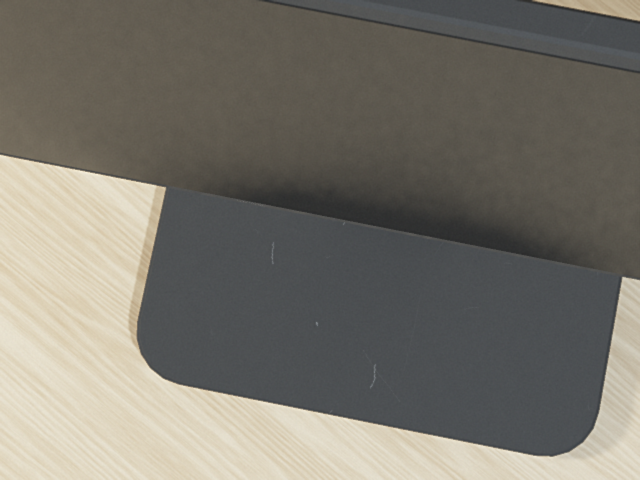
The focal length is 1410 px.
**Question:** How far does the camera sit from the monitor at column 366, row 149 in inches? Tell me briefly.
**Answer:** Depth: 16.9 inches.

**Question:** How far does the camera sit from the point at column 323, row 237 in inches? Tell me briefly.
**Answer:** Depth: 26.2 inches.

**Question:** How far does the camera sit from the point at column 242, row 444 in inches? Tell me briefly.
**Answer:** Depth: 26.1 inches.

